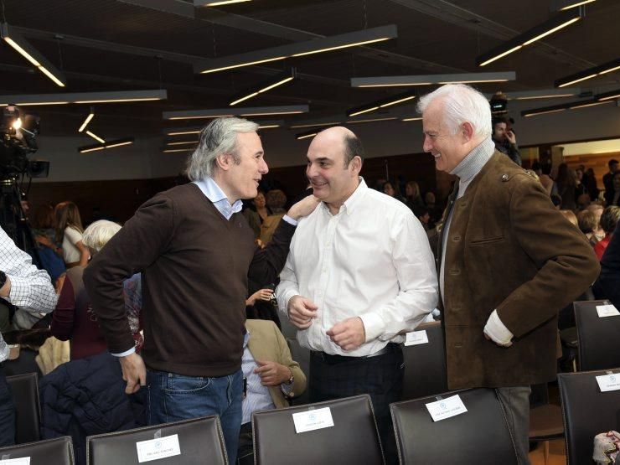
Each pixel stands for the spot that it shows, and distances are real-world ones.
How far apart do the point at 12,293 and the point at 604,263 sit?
1.99 metres

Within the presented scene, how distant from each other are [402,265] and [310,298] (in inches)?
13.7

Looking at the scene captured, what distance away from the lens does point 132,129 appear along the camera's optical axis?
1587 centimetres

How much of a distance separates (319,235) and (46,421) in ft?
4.60

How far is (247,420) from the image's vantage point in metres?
2.66

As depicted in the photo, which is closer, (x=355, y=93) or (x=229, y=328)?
(x=229, y=328)

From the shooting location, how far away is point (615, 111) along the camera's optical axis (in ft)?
45.5

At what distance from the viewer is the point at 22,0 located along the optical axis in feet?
18.7

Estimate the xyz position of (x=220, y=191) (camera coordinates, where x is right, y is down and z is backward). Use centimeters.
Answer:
(-28, -13, -208)

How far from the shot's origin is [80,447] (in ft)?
8.88

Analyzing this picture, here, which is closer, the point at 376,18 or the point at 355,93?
the point at 376,18

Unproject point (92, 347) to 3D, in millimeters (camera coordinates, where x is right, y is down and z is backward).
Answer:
(-956, 504, -2856)

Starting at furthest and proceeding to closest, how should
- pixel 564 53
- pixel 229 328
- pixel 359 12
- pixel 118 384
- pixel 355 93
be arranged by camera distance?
pixel 355 93
pixel 564 53
pixel 359 12
pixel 118 384
pixel 229 328

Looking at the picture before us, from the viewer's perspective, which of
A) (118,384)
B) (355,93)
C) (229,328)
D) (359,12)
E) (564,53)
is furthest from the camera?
(355,93)

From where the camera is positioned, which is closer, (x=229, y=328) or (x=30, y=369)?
(x=229, y=328)

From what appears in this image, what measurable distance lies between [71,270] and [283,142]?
1530cm

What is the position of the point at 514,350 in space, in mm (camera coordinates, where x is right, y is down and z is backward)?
(592, 342, -1884)

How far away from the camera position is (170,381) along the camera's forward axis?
1.95 m

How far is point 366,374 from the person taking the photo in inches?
86.3

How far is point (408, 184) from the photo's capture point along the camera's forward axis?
1104 centimetres

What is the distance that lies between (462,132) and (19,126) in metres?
2.93

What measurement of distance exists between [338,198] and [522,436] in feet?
3.18

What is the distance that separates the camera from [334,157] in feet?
7.20
